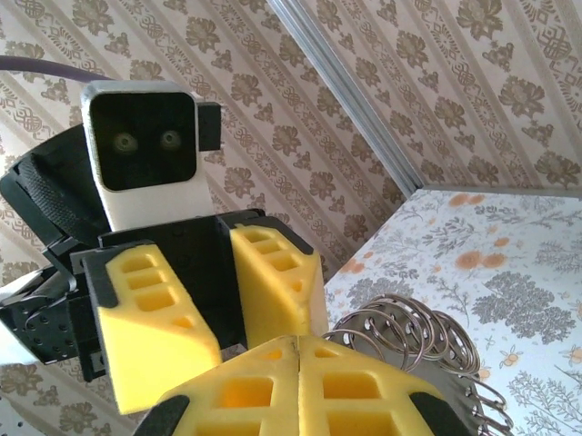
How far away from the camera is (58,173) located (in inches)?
7.93

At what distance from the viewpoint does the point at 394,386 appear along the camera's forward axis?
0.07 meters

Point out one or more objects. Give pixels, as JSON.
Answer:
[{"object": "keyring", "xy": [420, 330]}]

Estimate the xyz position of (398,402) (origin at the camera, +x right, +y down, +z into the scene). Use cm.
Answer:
(1.8, 3.2, 6.0)

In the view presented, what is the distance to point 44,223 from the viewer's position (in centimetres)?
21.9

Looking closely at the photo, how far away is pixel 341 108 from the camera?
2.716 ft

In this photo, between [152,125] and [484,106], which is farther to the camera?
[484,106]

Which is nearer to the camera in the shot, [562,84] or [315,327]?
[315,327]

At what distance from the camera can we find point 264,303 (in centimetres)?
13.6

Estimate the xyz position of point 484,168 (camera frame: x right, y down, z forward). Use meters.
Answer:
(0.370, -0.096, 0.684)

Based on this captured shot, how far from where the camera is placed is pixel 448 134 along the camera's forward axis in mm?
690

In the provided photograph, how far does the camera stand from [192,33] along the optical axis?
705 millimetres

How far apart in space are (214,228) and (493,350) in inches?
15.92

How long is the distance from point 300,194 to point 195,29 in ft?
1.33

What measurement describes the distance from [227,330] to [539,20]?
0.51 m

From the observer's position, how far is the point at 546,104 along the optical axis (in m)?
0.49

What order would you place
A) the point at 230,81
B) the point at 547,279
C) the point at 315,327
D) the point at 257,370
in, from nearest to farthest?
1. the point at 257,370
2. the point at 315,327
3. the point at 547,279
4. the point at 230,81

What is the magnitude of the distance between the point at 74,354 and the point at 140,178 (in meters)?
0.16
